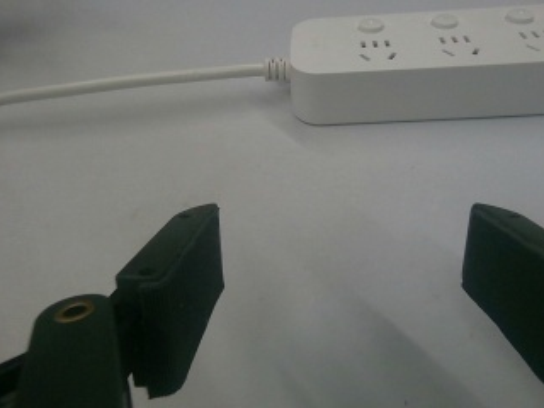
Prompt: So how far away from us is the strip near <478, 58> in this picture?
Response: 0.171 metres

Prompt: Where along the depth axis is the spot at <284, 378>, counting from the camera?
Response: 0.116 metres

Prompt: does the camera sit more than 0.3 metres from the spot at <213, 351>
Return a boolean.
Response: False

